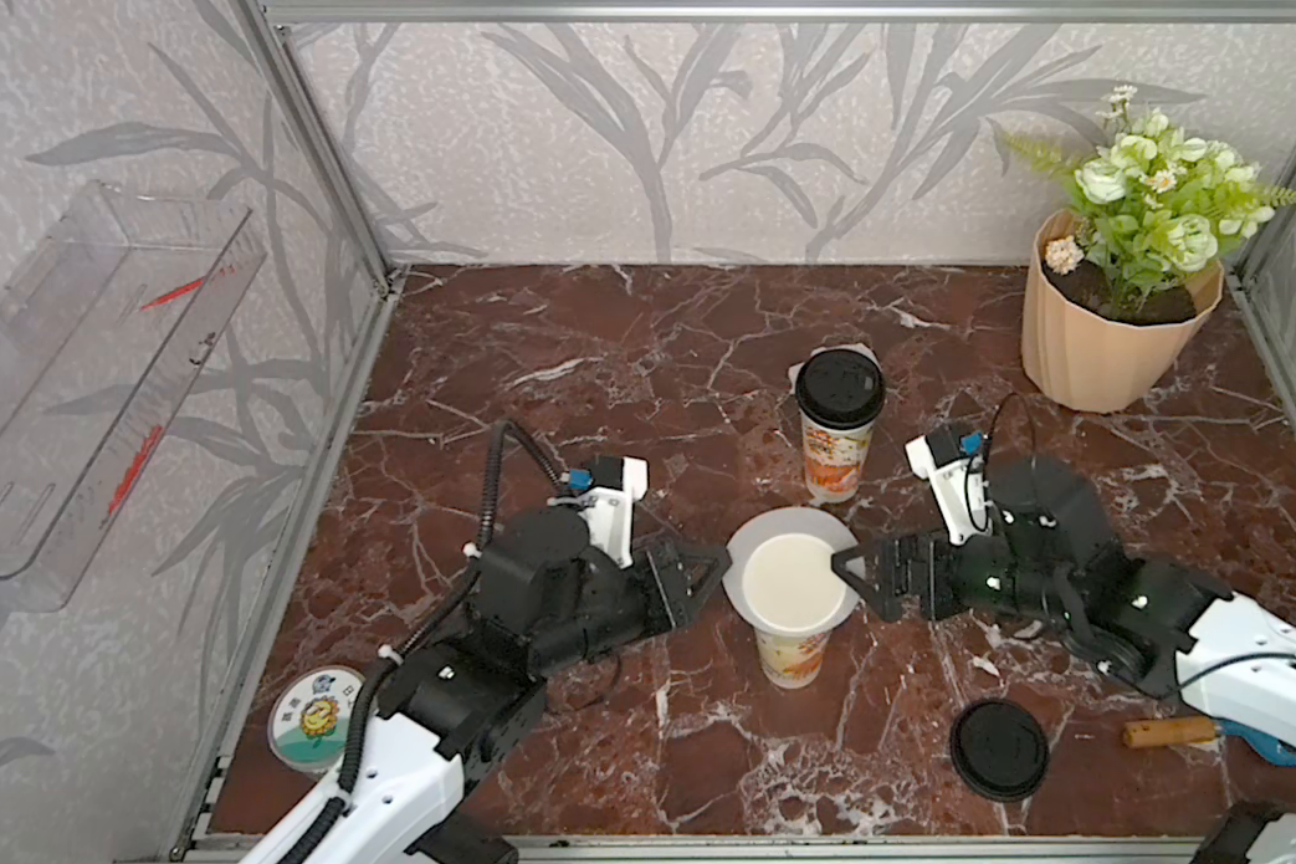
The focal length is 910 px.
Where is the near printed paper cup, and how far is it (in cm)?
(836, 456), 92.0 cm
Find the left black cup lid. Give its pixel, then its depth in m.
(835, 388), 0.881 m
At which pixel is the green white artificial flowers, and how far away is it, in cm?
(1154, 203), 85.3 cm
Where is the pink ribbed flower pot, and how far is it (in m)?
(1082, 352), 0.981 m
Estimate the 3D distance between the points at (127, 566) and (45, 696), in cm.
12.0
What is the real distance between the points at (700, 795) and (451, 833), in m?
0.231
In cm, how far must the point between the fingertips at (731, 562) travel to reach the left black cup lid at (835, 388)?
20.4
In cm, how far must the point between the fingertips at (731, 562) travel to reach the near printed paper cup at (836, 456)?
19.4
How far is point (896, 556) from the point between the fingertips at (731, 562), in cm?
15.3
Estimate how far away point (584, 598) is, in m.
0.663
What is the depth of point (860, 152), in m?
1.136
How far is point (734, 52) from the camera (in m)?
1.030
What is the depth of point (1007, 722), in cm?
84.1
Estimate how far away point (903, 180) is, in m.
1.180
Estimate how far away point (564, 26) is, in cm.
100.9
